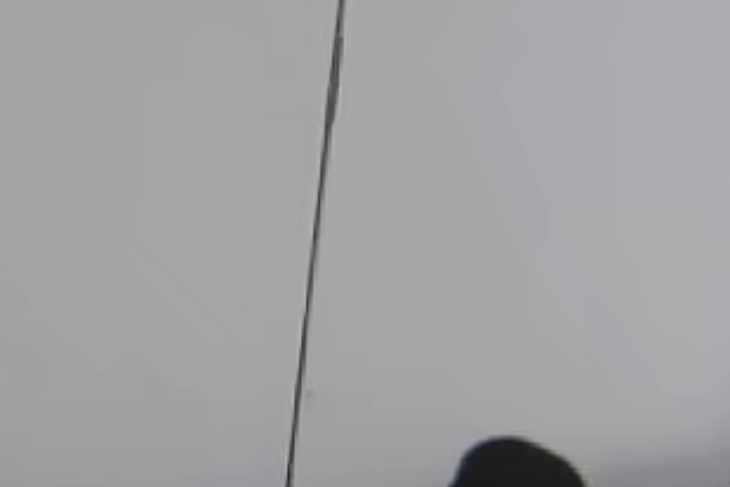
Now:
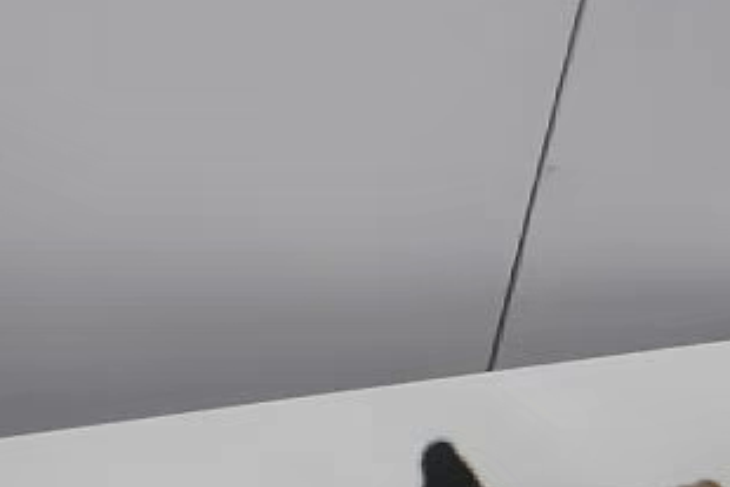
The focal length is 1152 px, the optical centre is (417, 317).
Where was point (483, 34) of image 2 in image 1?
[218, 266]
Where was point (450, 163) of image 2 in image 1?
[202, 401]
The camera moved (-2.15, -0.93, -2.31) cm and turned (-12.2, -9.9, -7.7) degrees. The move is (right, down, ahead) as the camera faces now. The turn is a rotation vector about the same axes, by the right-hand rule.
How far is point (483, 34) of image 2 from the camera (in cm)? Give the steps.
Same point in image 1: (218, 266)
Lens distortion: small
Without the rotation = (218, 266) rotated by (12.2, 9.9, 7.7) degrees = (441, 3)
Shift in x = 441 - 483 = -42 px
Pixels from centre = 441 - 417 = 24 px
Depth = (focal length * move right - pixels from centre * move ahead) / shift = (1152 * (-2.15) - 24 * (-2.31)) / (-42) = (-2476.8 - (-55.44)) / (-42) = -2421.36 / (-42) = 57.7 cm
